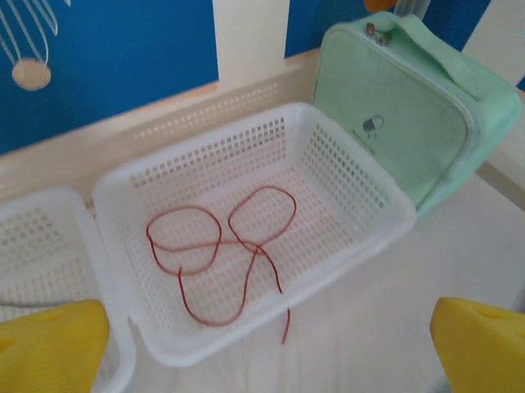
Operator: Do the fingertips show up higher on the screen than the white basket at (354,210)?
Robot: No.
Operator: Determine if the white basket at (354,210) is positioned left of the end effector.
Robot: No.
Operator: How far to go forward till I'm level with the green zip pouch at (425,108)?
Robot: Approximately 31.2 centimeters.
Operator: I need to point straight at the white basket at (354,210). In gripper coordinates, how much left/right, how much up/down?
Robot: 13.3 centimeters to the right and 15.7 centimeters down.
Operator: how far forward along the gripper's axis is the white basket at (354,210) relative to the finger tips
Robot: Approximately 35.7 centimeters.
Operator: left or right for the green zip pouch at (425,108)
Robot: Right.
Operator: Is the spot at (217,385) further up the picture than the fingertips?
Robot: No.
